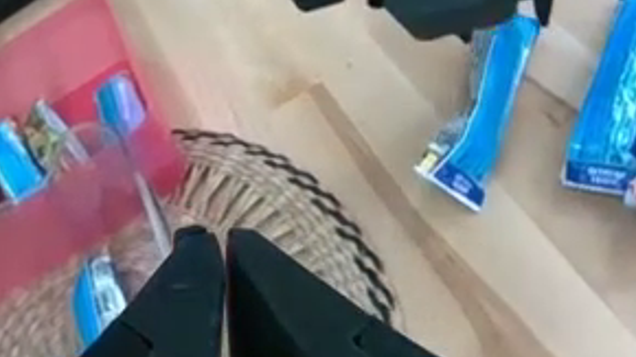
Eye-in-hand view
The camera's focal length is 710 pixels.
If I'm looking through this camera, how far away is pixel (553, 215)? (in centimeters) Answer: 39.2
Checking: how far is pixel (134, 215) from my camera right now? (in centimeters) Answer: 45.9
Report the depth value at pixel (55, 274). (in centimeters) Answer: 45.9
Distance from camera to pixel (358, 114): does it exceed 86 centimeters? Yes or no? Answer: No.
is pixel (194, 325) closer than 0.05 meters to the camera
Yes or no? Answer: No.
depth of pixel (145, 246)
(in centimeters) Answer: 45.2
